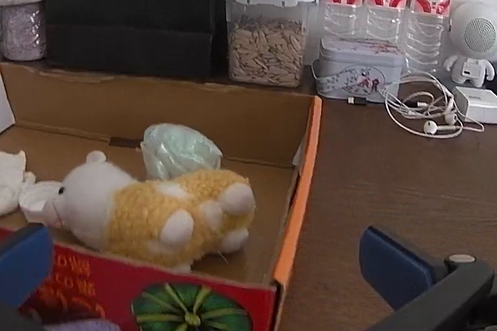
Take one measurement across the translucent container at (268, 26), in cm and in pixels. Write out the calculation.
Actual size ≈ 9.9 cm
Opposite edges: (228, 39), (306, 36)
Size in pixels = sqrt((306 - 228)^2 + (39 - 36)^2) = 78 px
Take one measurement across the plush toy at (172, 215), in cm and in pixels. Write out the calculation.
Actual size ≈ 12.7 cm
Opposite edges: (54, 197), (247, 227)
Size in pixels = sqrt((247 - 54)^2 + (227 - 197)^2) = 195 px
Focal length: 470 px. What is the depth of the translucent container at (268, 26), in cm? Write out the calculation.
Depth = focal length * actual size / size in pixels = 470 * 9.9 / 78 = 59.7 cm
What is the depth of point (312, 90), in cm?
59.3
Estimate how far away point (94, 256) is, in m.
0.203
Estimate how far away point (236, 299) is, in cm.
19.1
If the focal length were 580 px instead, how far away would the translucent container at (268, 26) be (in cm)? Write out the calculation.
Depth = focal length * actual size / size in pixels = 580 * 9.9 / 78 = 73.6 cm
